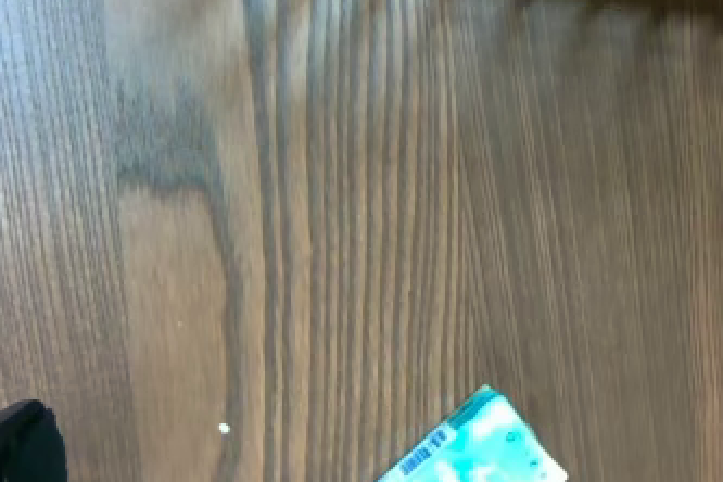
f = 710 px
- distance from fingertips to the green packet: 0.233 meters
